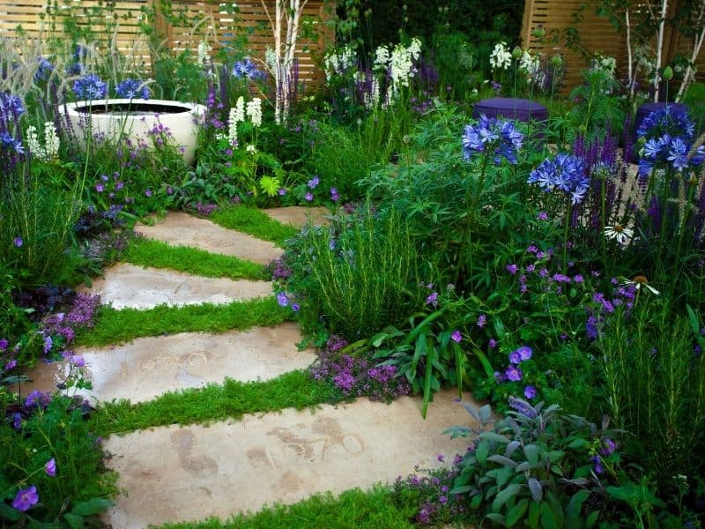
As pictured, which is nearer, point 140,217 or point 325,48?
point 140,217

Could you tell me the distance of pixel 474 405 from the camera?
8.57ft

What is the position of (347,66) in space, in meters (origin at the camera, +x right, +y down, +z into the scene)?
(-0.05, -1.86, 6.15)

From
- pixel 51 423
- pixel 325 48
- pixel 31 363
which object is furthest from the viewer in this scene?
pixel 325 48

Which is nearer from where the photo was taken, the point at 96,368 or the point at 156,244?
the point at 96,368

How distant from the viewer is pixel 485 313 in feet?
9.16

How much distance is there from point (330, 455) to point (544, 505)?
0.75 m

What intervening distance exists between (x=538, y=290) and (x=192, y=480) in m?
1.60

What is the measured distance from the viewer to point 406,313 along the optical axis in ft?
9.71

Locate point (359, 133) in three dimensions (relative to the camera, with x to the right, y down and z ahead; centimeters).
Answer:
(6, -105, 524)

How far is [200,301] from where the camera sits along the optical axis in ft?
11.0

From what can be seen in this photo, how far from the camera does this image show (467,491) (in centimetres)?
209

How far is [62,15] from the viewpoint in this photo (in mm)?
6762

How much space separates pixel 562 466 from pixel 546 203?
1426 mm

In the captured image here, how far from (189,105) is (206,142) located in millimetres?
428

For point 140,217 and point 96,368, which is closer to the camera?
point 96,368

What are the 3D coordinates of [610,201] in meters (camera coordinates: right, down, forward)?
(1.24, -0.30, 3.15)

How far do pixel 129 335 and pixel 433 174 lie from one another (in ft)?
5.33

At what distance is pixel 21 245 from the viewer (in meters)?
3.05

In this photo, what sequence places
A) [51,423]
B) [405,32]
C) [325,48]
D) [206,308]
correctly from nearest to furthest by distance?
[51,423] < [206,308] < [325,48] < [405,32]

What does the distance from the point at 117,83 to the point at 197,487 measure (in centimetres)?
447

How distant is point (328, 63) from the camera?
6.31 meters

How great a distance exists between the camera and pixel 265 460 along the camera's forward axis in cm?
226
